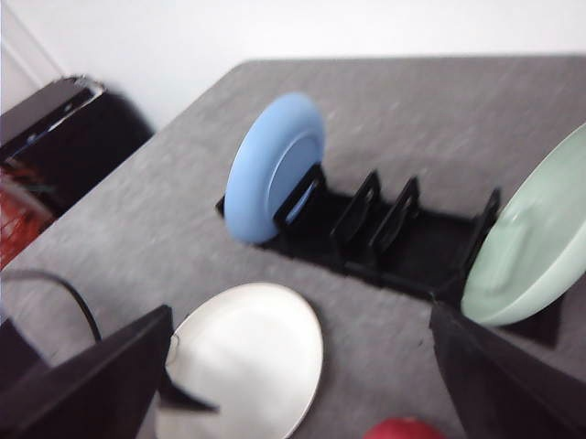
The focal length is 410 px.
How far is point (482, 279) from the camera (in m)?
0.404
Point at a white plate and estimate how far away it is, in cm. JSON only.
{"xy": [247, 354], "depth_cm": 46.8}
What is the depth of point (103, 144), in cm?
169.0
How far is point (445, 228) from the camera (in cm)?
48.3
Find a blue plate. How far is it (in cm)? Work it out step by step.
Pixel: (281, 145)
Endpoints: (231, 234), (311, 101)
Size in pixels = √((311 - 231)² + (234 - 101)²) = 155 px
Actual size ≈ 18.3 cm
Distance from the camera = focal length × actual size / size in pixels = 410 × 18.3 / 155 = 48.4 cm
